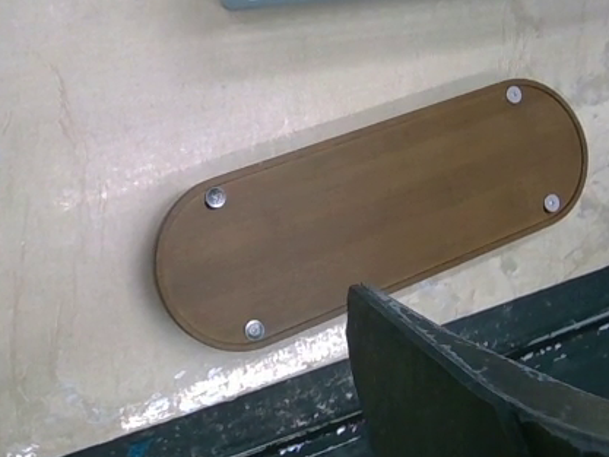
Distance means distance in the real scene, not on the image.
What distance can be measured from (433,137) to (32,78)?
9.80 inches

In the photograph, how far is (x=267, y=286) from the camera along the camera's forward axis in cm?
36.8

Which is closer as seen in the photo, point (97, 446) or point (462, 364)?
point (462, 364)

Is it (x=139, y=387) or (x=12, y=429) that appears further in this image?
(x=139, y=387)

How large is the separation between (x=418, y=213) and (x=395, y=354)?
299 millimetres

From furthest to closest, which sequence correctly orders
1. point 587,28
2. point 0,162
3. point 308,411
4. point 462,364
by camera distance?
point 587,28 → point 308,411 → point 0,162 → point 462,364

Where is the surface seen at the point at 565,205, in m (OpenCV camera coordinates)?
(0.171, -0.017, 0.459)

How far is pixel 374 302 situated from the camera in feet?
0.434

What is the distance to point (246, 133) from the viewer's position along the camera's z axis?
0.392 meters

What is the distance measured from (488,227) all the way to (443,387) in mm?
348

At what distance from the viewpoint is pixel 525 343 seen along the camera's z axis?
0.479m

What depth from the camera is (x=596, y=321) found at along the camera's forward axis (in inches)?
19.82

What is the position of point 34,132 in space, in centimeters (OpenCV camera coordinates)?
(-15.4, -5.5, 33.8)

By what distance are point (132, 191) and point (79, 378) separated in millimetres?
112

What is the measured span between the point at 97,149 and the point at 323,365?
19.6cm

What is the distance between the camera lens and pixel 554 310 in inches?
19.27

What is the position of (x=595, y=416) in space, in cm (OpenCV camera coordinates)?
(3.3, 2.1, 8.1)

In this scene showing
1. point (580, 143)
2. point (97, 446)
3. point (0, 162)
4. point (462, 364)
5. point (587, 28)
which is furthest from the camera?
point (587, 28)

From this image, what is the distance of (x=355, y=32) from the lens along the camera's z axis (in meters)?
0.425

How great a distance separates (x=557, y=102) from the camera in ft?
1.499

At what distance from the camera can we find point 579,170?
0.464 metres

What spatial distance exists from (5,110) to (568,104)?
0.396m
